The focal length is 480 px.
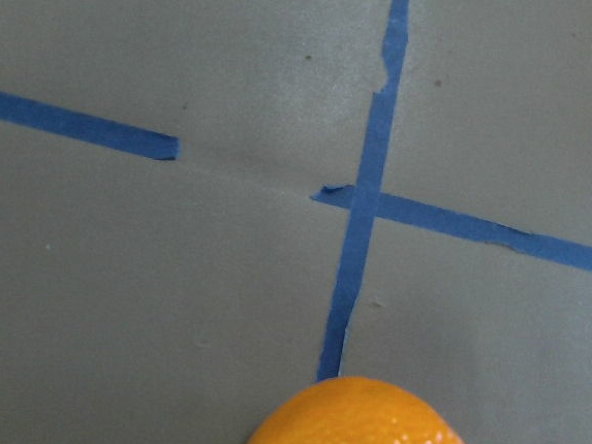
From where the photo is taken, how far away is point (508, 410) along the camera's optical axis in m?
0.177

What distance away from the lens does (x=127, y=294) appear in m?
0.161

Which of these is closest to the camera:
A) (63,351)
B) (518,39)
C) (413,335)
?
(63,351)

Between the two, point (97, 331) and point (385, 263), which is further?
point (385, 263)

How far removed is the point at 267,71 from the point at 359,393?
122mm

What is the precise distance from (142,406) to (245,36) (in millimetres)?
138

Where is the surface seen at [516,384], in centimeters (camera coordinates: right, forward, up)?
(8.2, 17.9, -6.1)

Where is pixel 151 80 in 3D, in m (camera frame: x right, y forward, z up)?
(-0.053, 0.175, 0.052)

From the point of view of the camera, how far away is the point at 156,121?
0.173 m

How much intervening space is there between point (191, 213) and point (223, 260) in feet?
0.067

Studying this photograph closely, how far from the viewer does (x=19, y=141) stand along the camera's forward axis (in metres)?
0.164

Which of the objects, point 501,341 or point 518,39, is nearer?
point 501,341

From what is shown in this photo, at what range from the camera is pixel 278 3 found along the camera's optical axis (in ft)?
0.622

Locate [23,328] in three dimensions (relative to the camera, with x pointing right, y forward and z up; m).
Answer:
(-0.088, 0.154, -0.034)

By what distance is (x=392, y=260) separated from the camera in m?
0.179

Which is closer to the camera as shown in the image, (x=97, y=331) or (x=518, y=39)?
(x=97, y=331)

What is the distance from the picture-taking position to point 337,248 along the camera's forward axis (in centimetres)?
17.6

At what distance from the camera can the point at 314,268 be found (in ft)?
0.569

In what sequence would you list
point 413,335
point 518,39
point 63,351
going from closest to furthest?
point 63,351 → point 413,335 → point 518,39

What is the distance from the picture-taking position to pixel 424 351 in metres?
0.175

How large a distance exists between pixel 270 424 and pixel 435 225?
94mm

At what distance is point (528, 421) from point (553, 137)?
11.4cm
